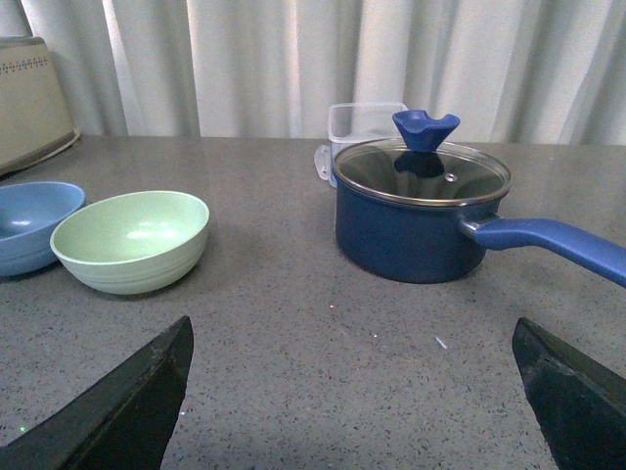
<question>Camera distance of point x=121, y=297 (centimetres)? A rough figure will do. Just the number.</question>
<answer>35</answer>
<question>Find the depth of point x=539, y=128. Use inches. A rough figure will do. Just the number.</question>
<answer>30</answer>
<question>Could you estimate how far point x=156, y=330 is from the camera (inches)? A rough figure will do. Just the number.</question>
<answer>12</answer>
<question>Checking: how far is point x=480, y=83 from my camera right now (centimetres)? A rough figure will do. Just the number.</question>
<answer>70</answer>
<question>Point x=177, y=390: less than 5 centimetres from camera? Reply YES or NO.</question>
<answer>NO</answer>
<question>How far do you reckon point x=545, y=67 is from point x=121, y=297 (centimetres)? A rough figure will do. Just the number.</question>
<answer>79</answer>
